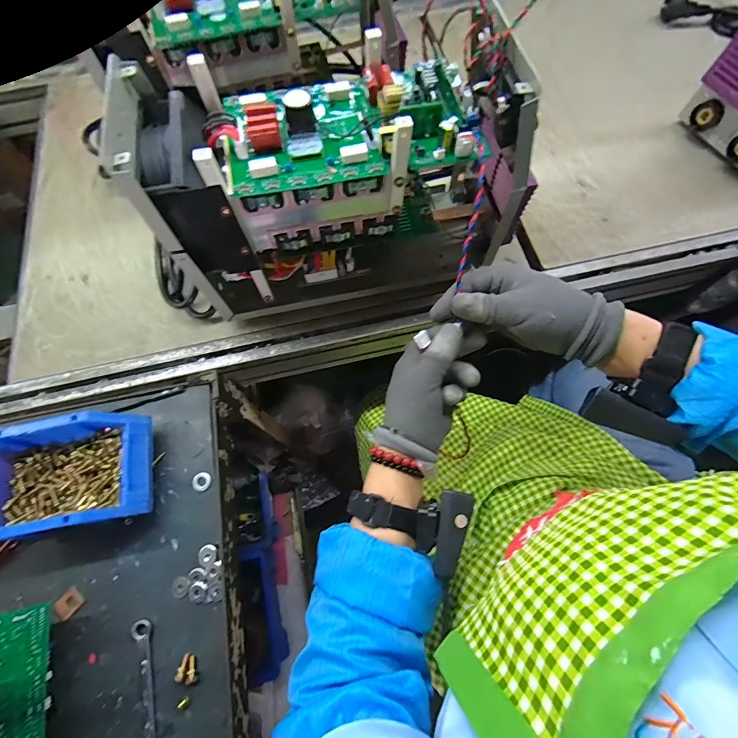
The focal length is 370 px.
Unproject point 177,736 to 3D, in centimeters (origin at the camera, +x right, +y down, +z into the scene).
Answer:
(-17.7, 33.9, 34.0)

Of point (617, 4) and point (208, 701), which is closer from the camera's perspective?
point (208, 701)

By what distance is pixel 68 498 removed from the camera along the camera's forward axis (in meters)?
0.390

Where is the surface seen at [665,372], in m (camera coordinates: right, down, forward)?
(0.237, 0.003, 0.296)

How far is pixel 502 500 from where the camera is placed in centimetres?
42.6

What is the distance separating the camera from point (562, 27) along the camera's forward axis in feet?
2.162

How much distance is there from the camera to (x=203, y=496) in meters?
0.410

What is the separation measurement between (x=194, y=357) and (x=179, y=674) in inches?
13.19

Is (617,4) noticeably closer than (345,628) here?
No

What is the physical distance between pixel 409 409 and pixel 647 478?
1.166ft

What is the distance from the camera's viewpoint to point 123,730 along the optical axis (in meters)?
0.340

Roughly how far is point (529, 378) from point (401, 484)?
442 mm

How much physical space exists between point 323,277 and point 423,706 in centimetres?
42.3

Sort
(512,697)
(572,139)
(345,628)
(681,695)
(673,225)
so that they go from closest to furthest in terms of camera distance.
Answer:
(681,695) → (512,697) → (345,628) → (673,225) → (572,139)

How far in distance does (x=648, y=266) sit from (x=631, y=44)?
45.5cm

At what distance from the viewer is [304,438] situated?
3.633 ft

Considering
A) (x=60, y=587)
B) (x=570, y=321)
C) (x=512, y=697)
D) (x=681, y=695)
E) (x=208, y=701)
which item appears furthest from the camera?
(x=60, y=587)

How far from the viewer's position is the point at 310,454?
1.101 metres

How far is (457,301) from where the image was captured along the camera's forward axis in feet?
1.107

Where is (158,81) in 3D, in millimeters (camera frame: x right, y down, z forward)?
(-239, -327, 419)

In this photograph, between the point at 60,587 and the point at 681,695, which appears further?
the point at 60,587

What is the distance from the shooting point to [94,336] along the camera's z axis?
0.494 m

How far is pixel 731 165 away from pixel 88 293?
0.938 m
